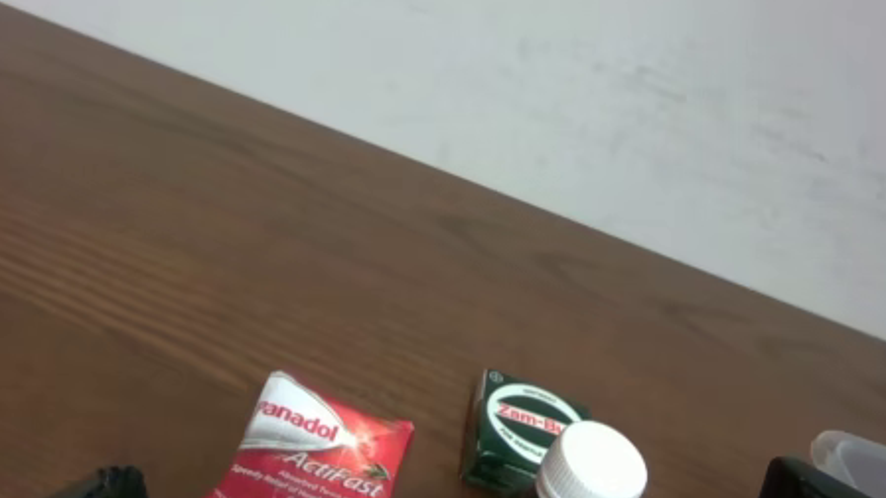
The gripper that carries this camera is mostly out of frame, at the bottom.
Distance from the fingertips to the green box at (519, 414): 24.7 cm.
